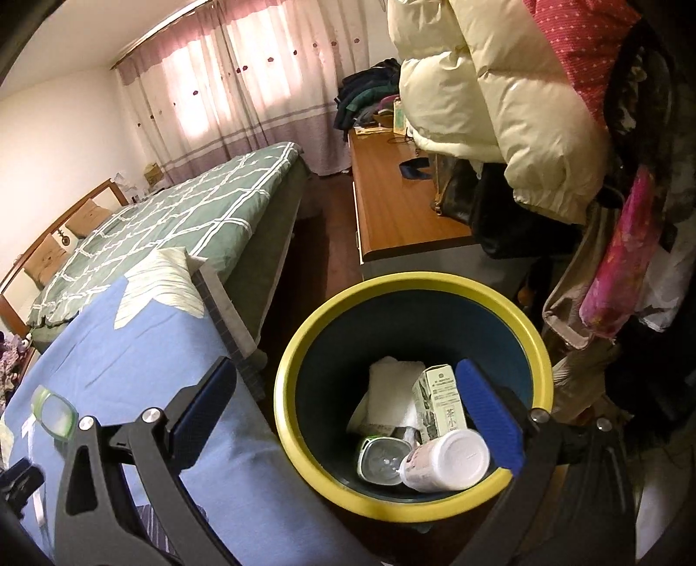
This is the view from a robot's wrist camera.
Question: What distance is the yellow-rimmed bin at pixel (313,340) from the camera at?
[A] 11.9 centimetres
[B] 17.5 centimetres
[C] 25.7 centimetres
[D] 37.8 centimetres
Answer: C

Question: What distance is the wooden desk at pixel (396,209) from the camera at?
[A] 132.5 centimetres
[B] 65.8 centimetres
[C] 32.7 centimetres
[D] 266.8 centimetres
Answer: B

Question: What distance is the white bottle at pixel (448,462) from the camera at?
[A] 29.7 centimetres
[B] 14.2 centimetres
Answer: B

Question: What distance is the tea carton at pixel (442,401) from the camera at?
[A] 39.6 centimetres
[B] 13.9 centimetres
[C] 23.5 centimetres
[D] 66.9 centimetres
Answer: C

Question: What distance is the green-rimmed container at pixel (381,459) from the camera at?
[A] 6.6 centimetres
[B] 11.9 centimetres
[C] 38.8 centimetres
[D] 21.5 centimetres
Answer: D

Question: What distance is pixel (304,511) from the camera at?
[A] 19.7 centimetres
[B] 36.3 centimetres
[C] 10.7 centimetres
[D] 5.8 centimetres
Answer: C

